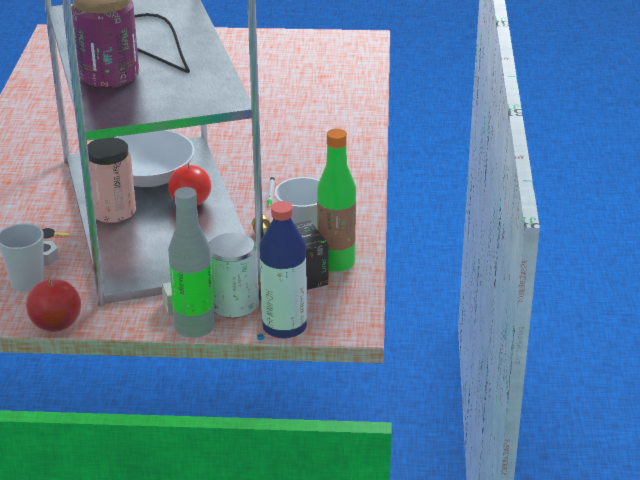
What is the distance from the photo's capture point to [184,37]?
2.138 m

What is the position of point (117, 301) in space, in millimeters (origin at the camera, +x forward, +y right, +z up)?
(2054, -308, -94)

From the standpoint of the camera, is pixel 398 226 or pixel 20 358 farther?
pixel 398 226

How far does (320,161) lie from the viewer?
2403mm

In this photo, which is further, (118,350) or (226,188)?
(226,188)

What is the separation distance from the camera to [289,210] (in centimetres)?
188.2

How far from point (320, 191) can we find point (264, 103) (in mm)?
577

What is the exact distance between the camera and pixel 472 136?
2932mm

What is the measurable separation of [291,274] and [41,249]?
408mm

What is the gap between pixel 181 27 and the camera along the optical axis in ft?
7.118

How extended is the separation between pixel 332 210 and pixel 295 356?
23.7 centimetres

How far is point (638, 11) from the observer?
15.871 ft

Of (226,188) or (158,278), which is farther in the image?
(226,188)

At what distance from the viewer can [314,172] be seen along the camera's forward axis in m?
2.372

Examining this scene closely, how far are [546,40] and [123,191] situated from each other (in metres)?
2.760

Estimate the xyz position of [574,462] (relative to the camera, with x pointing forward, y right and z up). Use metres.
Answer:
(2.896, 0.546, -0.477)

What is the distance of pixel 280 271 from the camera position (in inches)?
75.25
